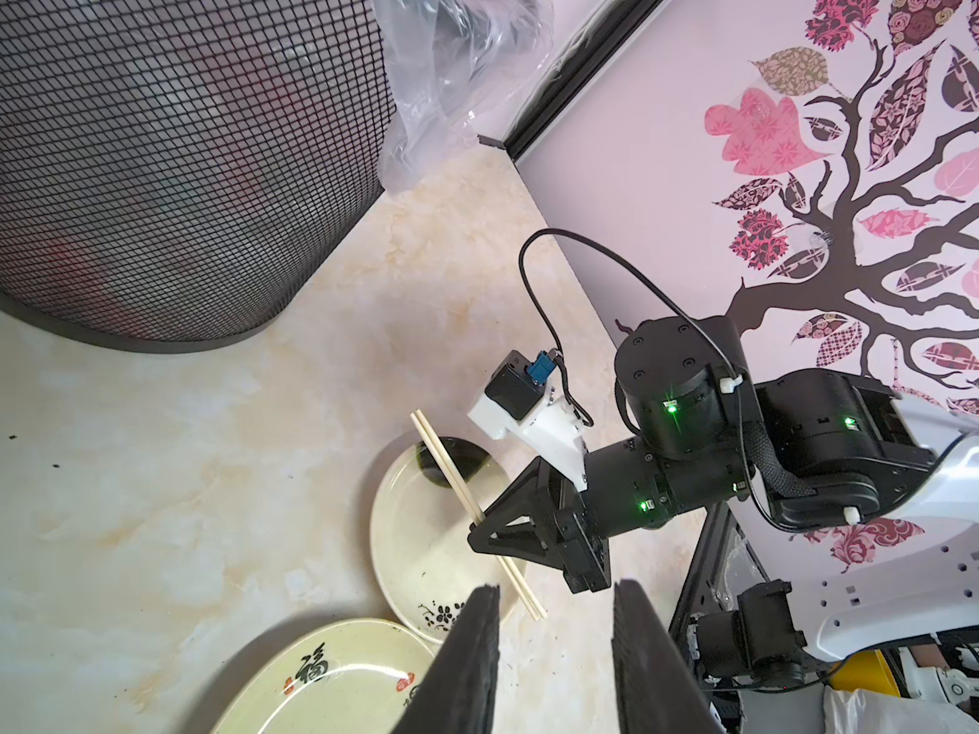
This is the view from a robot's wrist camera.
Q: What's the left-right, up-down, front-back correction to get the jaws on the cream flower-printed plate near 320,705? Answer in a sentence.
A: Shift 5.3 inches to the left, 7.5 inches down and 3.0 inches forward.
